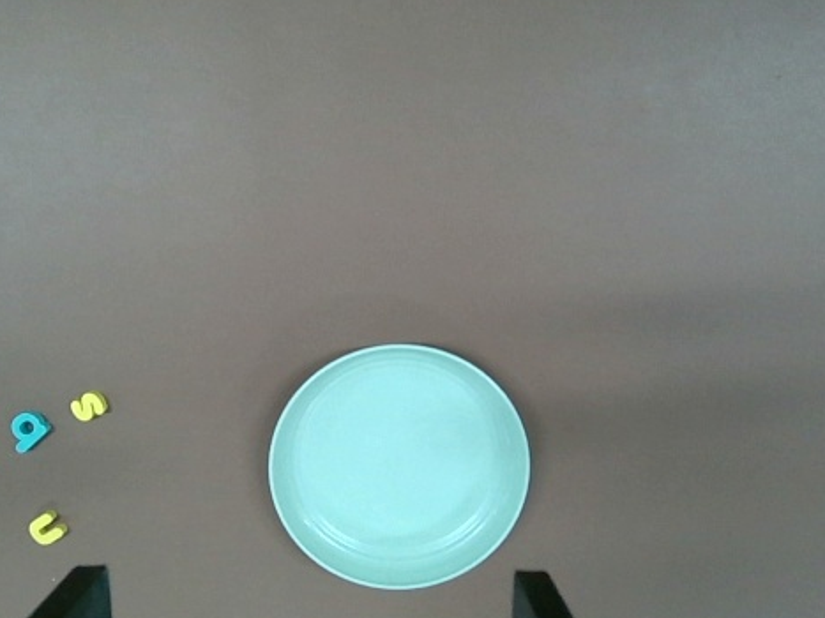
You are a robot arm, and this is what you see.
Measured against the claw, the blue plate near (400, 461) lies right.
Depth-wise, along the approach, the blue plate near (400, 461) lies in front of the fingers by 14.5 inches.
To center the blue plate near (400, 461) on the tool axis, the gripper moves 1.7 inches to the right and 3.2 inches down.
